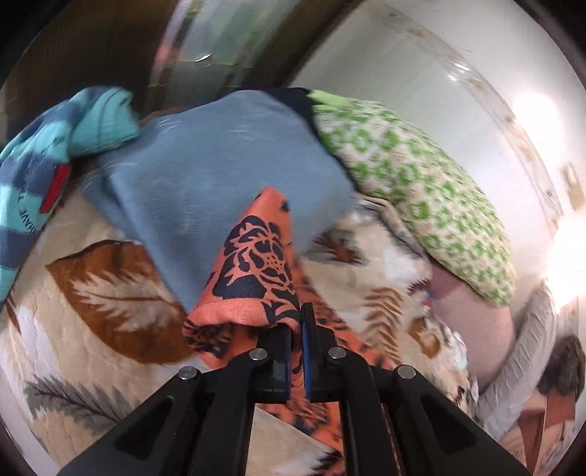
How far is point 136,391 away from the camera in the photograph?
0.403ft

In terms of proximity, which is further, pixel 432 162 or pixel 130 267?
pixel 432 162

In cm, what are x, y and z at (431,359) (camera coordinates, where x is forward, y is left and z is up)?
(39.7, -31.6, -24.4)

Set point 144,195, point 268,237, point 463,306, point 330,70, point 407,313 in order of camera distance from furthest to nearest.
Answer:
point 330,70 → point 463,306 → point 407,313 → point 144,195 → point 268,237

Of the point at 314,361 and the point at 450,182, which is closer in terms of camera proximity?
the point at 314,361

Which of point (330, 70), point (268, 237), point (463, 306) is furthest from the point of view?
point (330, 70)

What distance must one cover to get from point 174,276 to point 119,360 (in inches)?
3.52

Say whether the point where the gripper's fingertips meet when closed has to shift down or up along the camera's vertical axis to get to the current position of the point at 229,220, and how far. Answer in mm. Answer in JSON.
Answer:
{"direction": "up", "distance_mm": 64}

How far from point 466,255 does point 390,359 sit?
280 mm

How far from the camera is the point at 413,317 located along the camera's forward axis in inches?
15.77

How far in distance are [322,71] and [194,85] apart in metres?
0.54

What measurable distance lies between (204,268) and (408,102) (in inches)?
34.10

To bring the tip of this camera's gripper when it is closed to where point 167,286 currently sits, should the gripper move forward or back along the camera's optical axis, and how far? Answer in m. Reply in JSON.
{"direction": "forward", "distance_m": 0.042}

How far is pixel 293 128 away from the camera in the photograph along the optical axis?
11.82 inches

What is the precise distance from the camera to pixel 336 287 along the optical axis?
0.30m

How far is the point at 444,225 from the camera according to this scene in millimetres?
375

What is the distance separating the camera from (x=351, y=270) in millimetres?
336

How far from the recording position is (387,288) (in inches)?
14.70

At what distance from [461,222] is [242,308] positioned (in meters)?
0.47

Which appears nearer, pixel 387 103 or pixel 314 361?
pixel 314 361

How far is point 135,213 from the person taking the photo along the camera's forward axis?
0.15 meters

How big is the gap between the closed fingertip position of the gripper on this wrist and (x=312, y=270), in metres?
0.17

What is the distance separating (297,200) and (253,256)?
0.15m

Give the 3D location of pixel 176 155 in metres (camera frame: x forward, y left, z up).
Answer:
(0.186, 0.114, 0.095)

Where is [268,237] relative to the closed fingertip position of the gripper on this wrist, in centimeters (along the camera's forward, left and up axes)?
(-0.2, 1.3, 4.4)

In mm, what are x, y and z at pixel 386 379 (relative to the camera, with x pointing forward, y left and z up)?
(64, -32, -44)

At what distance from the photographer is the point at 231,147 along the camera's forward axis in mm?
225
